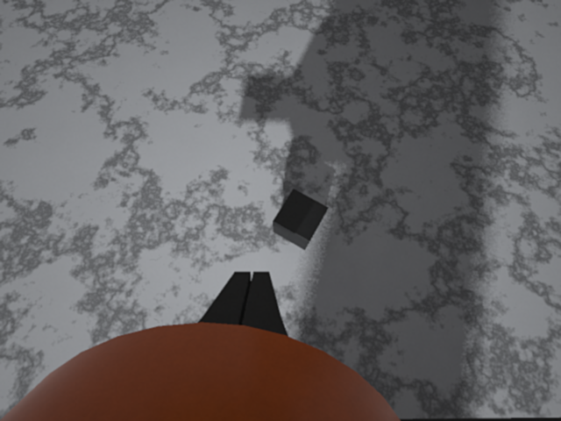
The spot at pixel column 367, row 108 and the block at column 299, row 218 are 11.8 centimetres apart.
The spot at pixel column 505, row 213 appears at a camera distance of 18.4 centimetres.
Comparing how far the block at column 299, row 218 and the spot at pixel column 470, row 39 are from the camera, the nearer is the block at column 299, row 218.
From the camera, the spot at pixel column 367, row 108 is more distant than the spot at pixel column 297, row 261 by 4.3 centimetres.
